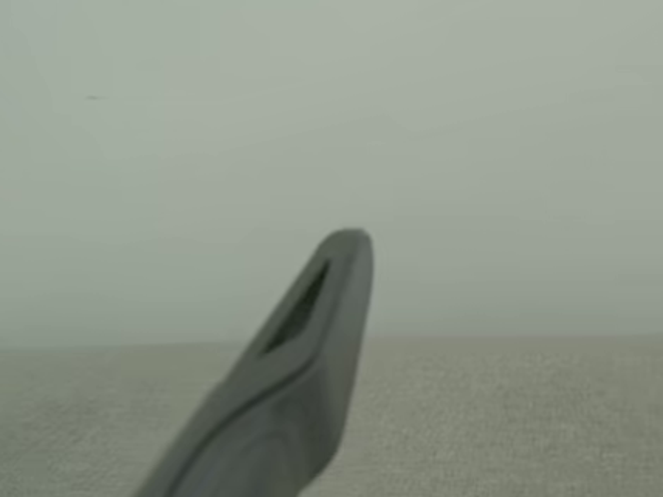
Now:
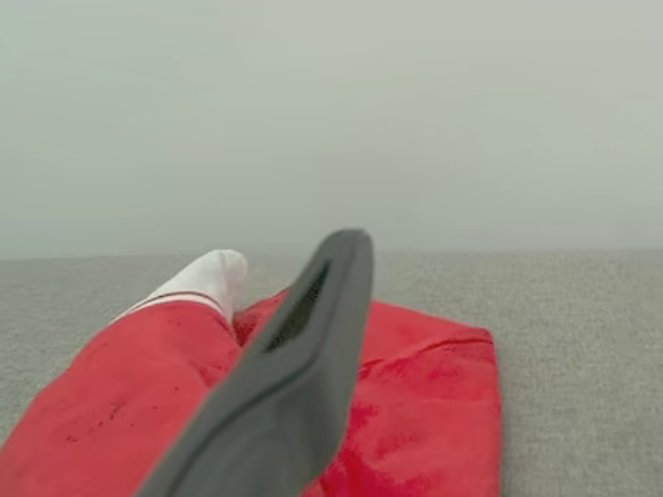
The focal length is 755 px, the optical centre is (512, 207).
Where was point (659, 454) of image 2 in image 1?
out of view
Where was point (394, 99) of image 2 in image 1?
[520, 181]
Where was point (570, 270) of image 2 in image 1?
out of view
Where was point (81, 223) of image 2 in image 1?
[223, 303]
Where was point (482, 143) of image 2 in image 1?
[608, 221]
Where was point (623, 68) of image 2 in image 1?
out of view
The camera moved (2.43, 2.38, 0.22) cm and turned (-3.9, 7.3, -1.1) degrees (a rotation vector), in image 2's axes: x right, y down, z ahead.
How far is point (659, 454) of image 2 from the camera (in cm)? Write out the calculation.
Match in image 1: out of view, so can't triangulate
Estimated depth ≈ 30.4 cm
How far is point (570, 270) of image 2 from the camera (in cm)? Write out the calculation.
Match in image 1: out of view, so can't triangulate
Estimated depth ≈ 46.3 cm
